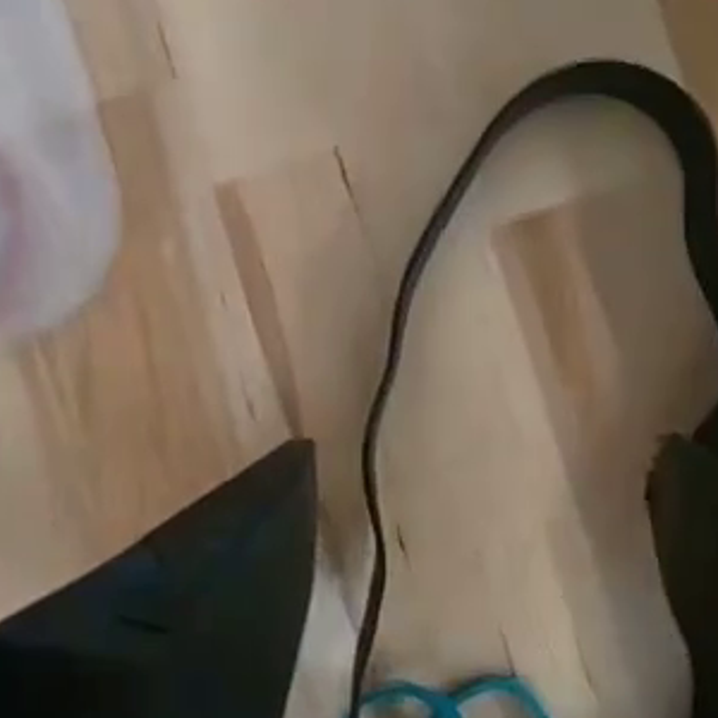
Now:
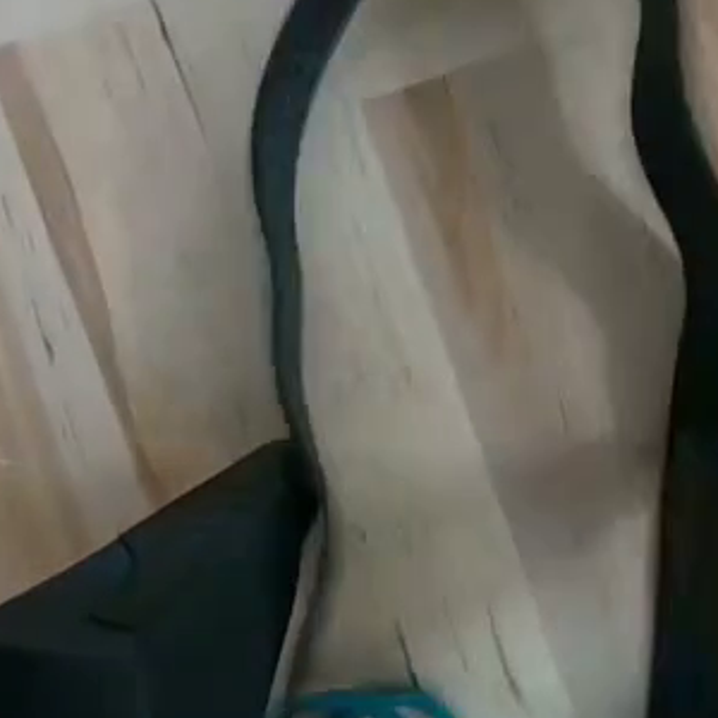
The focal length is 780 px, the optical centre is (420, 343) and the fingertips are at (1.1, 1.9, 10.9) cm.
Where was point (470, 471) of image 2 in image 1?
[560, 502]
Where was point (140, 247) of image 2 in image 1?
[316, 334]
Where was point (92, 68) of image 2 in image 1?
[290, 198]
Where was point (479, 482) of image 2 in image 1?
[568, 510]
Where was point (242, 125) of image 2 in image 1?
[397, 242]
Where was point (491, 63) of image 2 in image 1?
[588, 200]
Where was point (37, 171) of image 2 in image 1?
[246, 275]
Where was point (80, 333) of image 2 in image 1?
[272, 395]
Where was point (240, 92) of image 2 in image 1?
[397, 217]
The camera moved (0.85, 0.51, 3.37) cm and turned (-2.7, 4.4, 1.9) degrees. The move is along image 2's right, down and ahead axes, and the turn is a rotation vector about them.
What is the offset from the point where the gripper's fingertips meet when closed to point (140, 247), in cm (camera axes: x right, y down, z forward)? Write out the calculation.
Same point in image 1: (316, 334)
Lens distortion: small
With the camera's turn undone = (316, 334) rotated by (2.7, -4.4, -1.9) degrees = (253, 301)
Shift in x = 253 − 140 = 113 px
Pixels from centre = 253 − 420 = -167 px
Depth = (focal length × move right − pixels from centre × move ahead) ÷ shift = (780 × 0.85 − (-167) × 3.37) ÷ 113 = (663 − (-562.79)) ÷ 113 = 1225.79 ÷ 113 = 10.8 cm
Right of the camera = (x − centre x) × depth ÷ focal length = (140 − 420) × 10.8 ÷ 780 = -3.9 cm
Down from the camera = (y − centre y) × depth ÷ focal length = (247 − 343) × 10.8 ÷ 780 = -1.3 cm
From the fingertips = (right, down, depth) − fingertips = (-3.9, -1.3, 10.8) − (1.1, 1.9, 10.9) = (-5.0, -3.2, -0.1) cm
Between the fingers? no
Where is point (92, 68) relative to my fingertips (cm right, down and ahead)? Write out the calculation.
Same point in image 1: (290, 198)
Lens distortion: small
With the camera's turn undone = (290, 198) rotated by (2.7, -4.4, -1.9) degrees = (220, 162)
Shift in x = 220 − 92 = 128 px
Pixels from centre = 220 − 420 = -200 px
Depth = (focal length × move right − pixels from centre × move ahead) ÷ shift = (780 × 0.85 − (-200) × 3.37) ÷ 128 = (663 − (-674)) ÷ 128 = 1337 ÷ 128 = 10.4 cm
Right of the camera = (x − centre x) × depth ÷ focal length = (92 − 420) × 10.4 ÷ 780 = -4.4 cm
Down from the camera = (y − centre y) × depth ÷ focal length = (68 − 343) × 10.4 ÷ 780 = -3.7 cm
From the fingertips = (right, down, depth) − fingertips = (-4.4, -3.7, 10.4) − (1.1, 1.9, 10.9) = (-5.5, -5.6, -0.5) cm
Between the fingers? no
